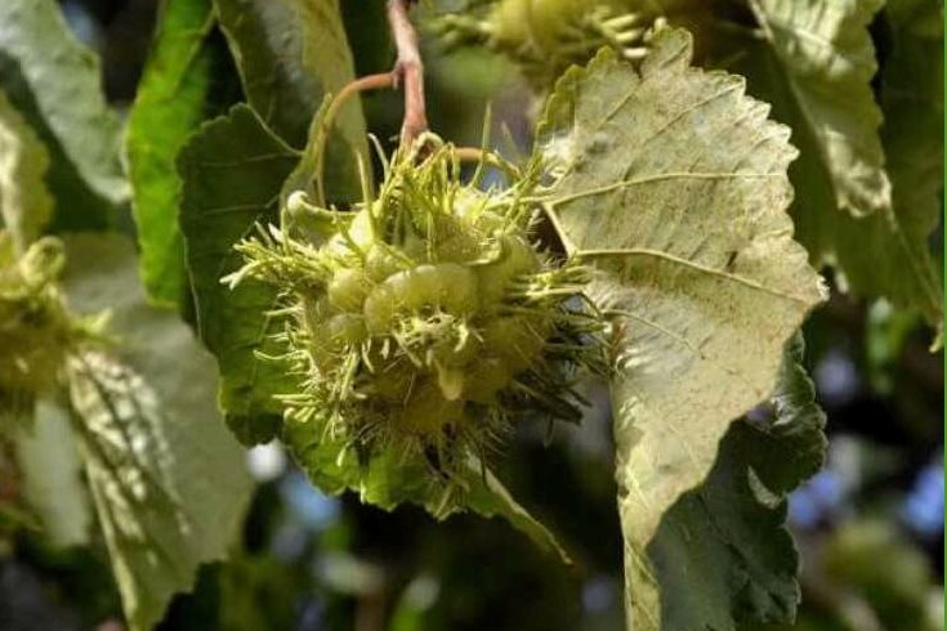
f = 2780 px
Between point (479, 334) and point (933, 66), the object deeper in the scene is point (933, 66).
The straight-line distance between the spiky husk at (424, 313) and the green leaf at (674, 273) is 4.2 cm.
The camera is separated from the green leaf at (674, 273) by 45.7 cm.
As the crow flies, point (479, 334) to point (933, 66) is 15.5 cm.
